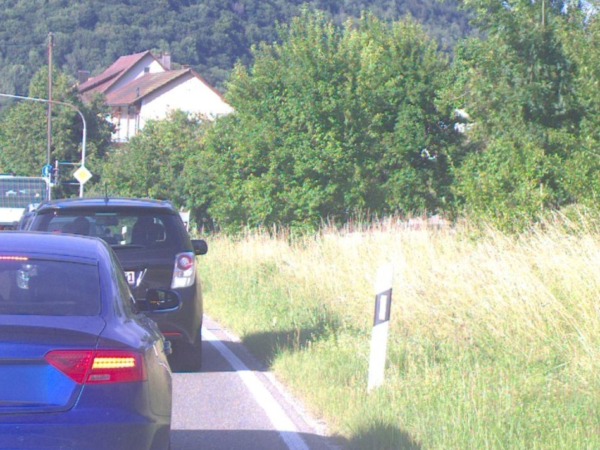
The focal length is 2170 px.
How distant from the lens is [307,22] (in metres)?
58.9

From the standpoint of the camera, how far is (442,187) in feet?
230

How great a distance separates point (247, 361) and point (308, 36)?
37845mm

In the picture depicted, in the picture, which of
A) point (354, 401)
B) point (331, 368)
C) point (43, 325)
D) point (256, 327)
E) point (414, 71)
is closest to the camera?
point (43, 325)

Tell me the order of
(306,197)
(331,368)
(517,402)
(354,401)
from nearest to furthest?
(517,402) → (354,401) → (331,368) → (306,197)

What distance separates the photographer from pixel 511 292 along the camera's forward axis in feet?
65.9

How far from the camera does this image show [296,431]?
14.8 metres

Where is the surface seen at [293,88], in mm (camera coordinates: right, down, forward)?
(-177, -3650, 58450)

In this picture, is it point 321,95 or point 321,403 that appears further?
point 321,95

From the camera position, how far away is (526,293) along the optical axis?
66.6 feet

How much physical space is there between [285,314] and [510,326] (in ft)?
27.4

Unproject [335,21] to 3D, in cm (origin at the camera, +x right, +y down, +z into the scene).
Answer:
(93, -541, 5828)

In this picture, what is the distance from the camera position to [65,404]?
908 cm

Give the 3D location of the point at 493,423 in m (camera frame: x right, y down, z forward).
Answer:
(1.12, 1.15, 12.63)

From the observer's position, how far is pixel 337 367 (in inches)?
712

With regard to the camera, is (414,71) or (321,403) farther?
(414,71)

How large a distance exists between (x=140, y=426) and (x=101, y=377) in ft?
0.87

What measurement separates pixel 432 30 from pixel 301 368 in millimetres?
52925

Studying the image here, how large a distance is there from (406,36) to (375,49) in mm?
12775

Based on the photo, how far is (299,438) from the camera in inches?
565

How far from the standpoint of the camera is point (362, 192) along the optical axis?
57532 mm

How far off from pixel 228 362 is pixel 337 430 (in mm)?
6073

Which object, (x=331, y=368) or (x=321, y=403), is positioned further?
(x=331, y=368)
